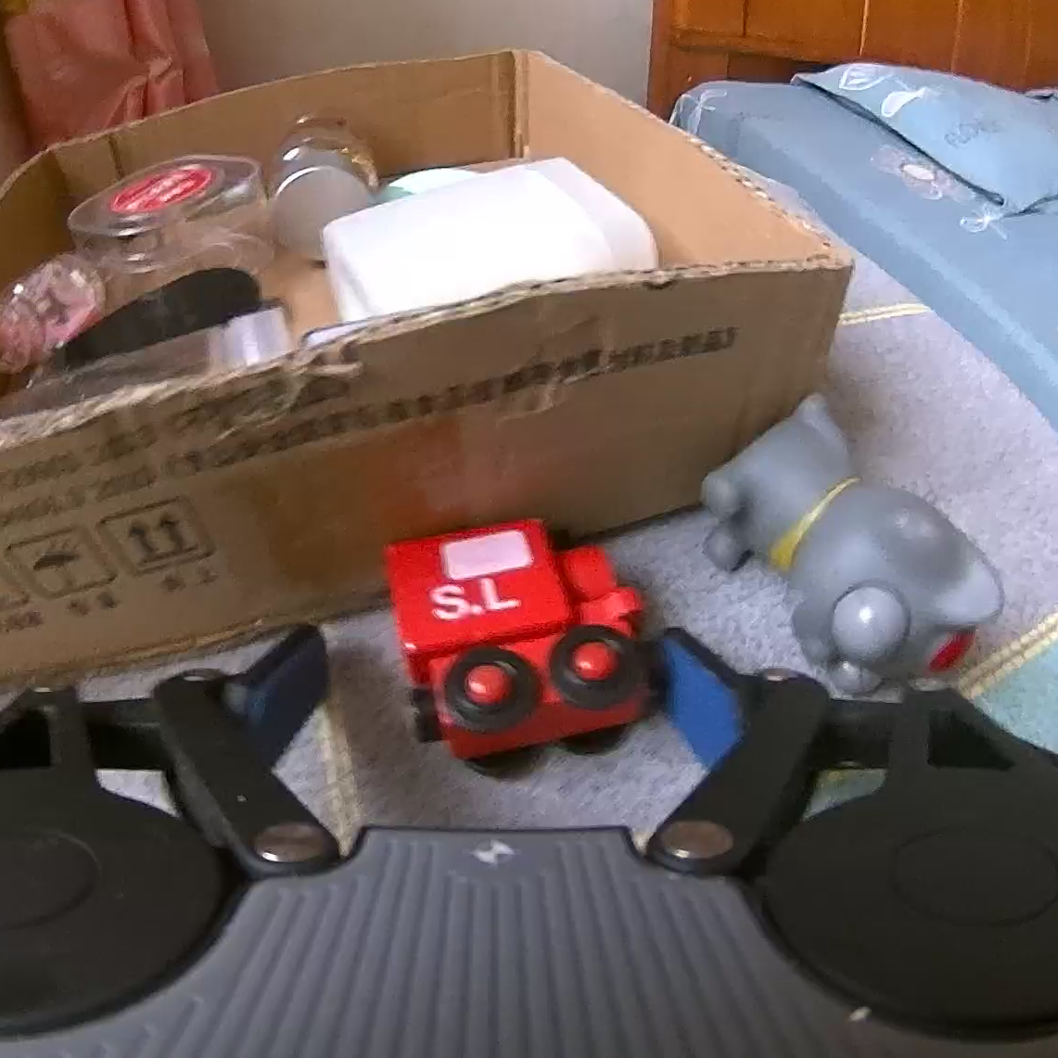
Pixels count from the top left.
[request] Which edge of the photo, right or left, is the cardboard box near (158, 519) nearer to?
A. right
B. left
[reply] B
[request] If the camera rolled a half turn around its lens axis, which side of the image would the cardboard box near (158, 519) be on, left or right?
A. right
B. left
[reply] A
